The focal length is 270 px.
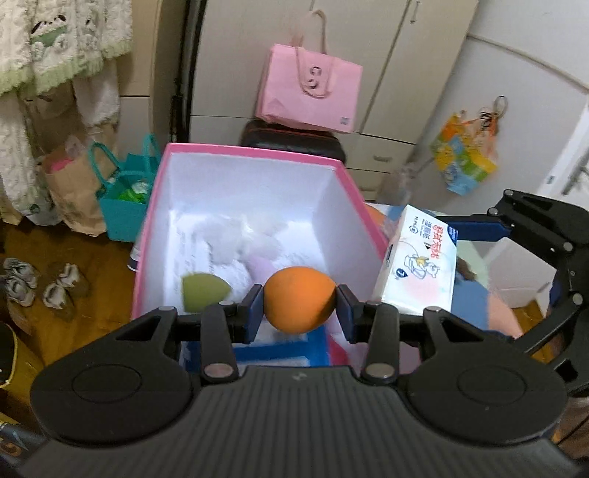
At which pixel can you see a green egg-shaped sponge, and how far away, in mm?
[202, 290], 232 mm

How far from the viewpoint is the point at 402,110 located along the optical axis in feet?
3.484

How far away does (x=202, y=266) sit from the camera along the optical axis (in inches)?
11.52

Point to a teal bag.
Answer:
(127,198)

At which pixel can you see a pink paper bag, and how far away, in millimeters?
(309, 92), 804 millimeters

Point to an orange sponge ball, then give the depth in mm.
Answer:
(300, 300), 138 mm

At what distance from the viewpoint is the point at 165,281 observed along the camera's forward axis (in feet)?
0.865

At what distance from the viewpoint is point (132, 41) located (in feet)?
2.014

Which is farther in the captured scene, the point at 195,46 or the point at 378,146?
the point at 378,146

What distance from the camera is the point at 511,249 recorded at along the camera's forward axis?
0.822 m

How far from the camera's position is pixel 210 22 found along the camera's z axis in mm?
651

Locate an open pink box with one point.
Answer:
[254, 152]

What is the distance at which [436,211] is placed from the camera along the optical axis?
1.118 m

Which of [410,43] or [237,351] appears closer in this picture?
[237,351]

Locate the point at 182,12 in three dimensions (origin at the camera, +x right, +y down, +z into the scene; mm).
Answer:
(-455, -853, 769)

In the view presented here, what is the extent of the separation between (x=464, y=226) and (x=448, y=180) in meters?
0.889

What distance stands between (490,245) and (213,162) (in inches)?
37.99

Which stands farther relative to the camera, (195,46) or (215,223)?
(195,46)

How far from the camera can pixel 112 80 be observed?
2.378 feet

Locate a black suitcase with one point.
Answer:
(294,141)

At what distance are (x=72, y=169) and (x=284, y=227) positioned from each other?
2.496 ft

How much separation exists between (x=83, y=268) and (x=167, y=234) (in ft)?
3.067

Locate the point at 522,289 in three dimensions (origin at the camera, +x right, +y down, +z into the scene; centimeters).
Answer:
(124.8, 34.8, 111.0)
